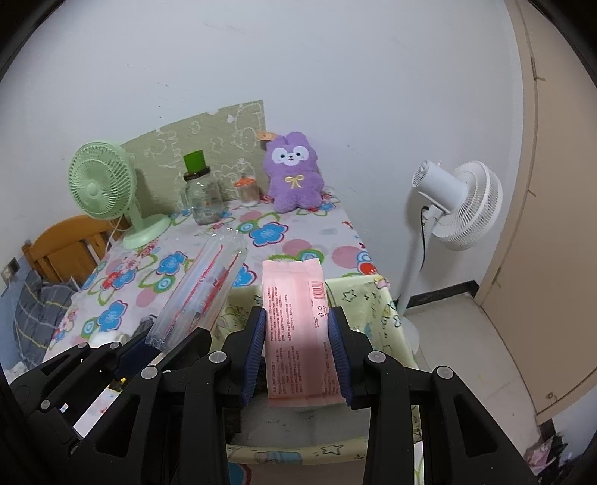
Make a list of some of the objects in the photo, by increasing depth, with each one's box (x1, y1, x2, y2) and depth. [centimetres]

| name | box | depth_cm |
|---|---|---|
| white standing fan | [397, 161, 503, 353] | 49.0 |
| glass jar | [181, 166, 225, 225] | 51.8 |
| purple plush toy | [263, 132, 324, 213] | 52.5 |
| small orange-lidded jar | [233, 176, 260, 207] | 57.4 |

